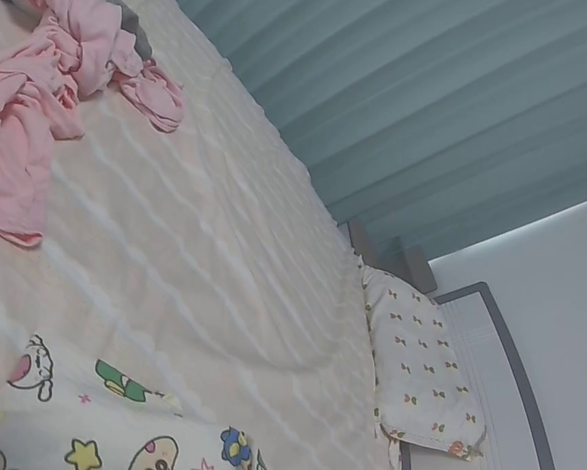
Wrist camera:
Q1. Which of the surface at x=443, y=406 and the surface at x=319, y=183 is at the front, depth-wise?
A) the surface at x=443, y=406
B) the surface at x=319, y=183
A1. A

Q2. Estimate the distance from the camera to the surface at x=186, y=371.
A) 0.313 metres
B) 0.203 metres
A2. A

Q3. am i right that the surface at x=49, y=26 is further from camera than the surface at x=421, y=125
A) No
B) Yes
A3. A

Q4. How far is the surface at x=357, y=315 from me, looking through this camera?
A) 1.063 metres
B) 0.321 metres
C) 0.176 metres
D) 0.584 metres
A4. A

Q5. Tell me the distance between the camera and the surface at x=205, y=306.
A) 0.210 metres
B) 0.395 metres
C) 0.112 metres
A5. B

